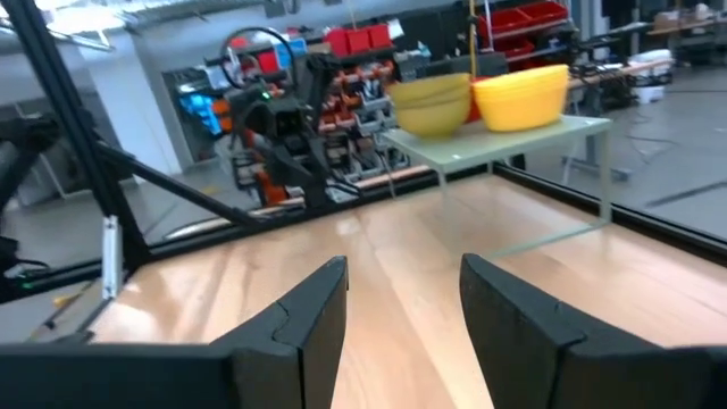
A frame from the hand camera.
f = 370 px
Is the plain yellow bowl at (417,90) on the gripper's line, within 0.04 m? no
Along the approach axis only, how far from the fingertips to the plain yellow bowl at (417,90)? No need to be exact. around 41 cm
